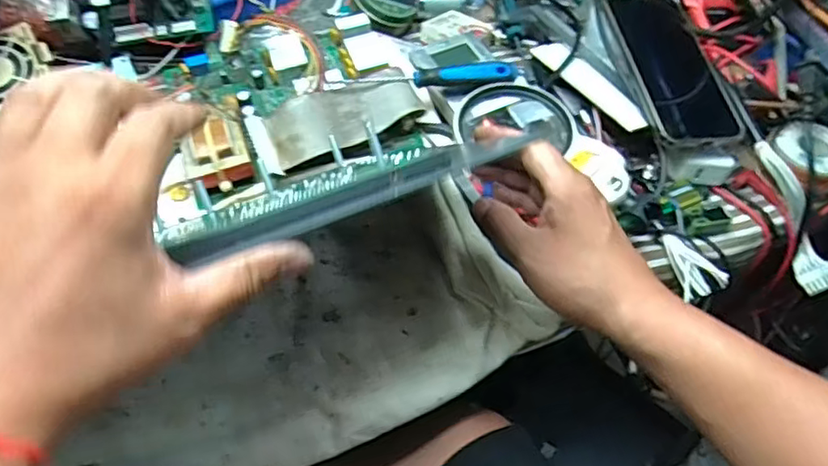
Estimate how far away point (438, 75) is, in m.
0.495
